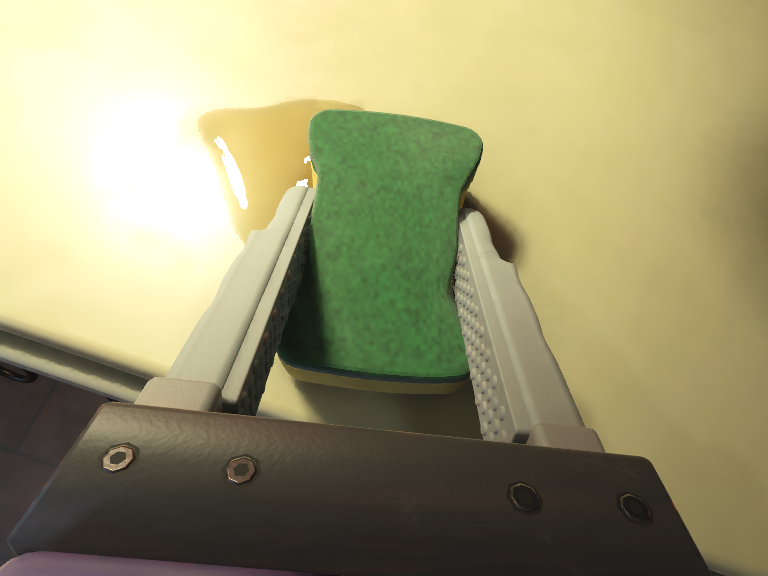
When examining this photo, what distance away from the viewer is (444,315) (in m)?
0.135

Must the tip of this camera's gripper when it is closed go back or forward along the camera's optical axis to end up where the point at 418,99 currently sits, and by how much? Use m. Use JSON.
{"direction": "forward", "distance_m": 0.042}

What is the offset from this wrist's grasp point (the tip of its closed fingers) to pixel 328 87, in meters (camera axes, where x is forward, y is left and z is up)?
(0.039, 0.026, 0.067)

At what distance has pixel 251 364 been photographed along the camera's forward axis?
8.6 cm

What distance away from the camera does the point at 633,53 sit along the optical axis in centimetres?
23.6

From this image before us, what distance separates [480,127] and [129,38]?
0.553 ft

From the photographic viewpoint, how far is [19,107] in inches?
7.25

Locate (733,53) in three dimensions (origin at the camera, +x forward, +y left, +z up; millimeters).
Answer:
(245, -195, 131)

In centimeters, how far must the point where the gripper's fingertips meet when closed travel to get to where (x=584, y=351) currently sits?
9.2

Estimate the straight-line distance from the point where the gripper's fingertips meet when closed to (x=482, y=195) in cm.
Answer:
5.2

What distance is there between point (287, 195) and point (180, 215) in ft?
0.171

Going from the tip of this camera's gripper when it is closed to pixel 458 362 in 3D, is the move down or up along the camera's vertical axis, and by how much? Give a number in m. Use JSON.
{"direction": "down", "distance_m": 0.048}

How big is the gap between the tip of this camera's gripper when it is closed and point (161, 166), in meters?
0.096

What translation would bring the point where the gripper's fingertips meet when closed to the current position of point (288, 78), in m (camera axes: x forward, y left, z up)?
(0.039, 0.045, 0.071)

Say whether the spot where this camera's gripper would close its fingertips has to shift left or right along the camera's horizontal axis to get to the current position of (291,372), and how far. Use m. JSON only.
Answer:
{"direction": "left", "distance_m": 0.030}

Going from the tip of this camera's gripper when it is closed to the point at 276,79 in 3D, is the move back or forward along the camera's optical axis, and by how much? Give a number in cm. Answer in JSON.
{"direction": "forward", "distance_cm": 3.8}

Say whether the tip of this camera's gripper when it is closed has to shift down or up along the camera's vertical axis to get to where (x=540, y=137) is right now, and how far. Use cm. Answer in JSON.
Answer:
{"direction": "up", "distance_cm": 4.5}

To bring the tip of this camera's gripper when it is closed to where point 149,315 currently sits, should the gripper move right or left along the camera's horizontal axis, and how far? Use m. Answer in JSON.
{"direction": "left", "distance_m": 0.084}

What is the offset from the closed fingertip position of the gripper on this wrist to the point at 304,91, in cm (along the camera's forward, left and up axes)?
(3.7, 3.7, 6.4)

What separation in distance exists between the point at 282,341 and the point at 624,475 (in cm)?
9.1
